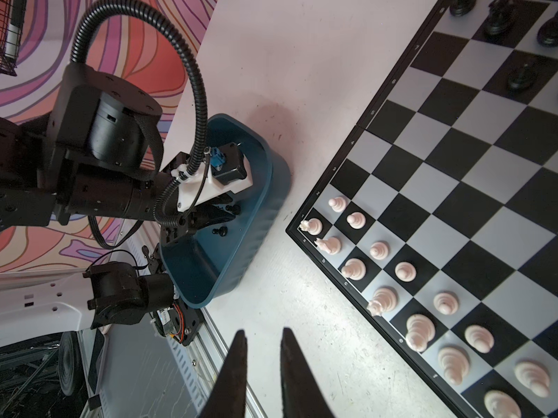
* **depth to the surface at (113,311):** 0.340 m
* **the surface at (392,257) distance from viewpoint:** 0.231 m
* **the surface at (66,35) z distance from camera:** 0.389 m
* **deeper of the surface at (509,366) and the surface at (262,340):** The surface at (262,340)
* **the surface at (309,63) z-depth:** 0.323 m
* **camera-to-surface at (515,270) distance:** 0.186 m
